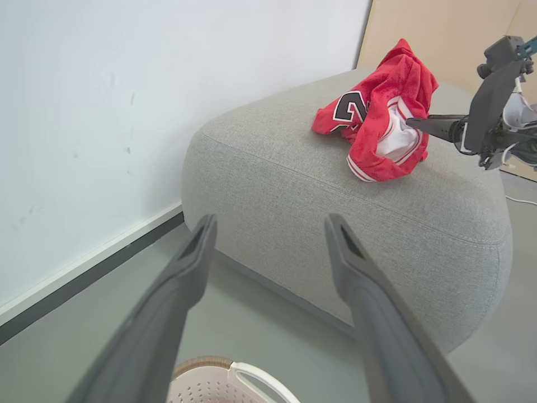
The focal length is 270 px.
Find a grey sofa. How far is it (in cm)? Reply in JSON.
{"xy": [414, 224], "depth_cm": 34.5}
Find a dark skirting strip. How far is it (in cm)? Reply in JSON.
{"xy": [23, 313], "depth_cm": 44.2}
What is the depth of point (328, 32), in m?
0.981
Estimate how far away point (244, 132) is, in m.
0.444
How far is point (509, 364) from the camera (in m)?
0.521
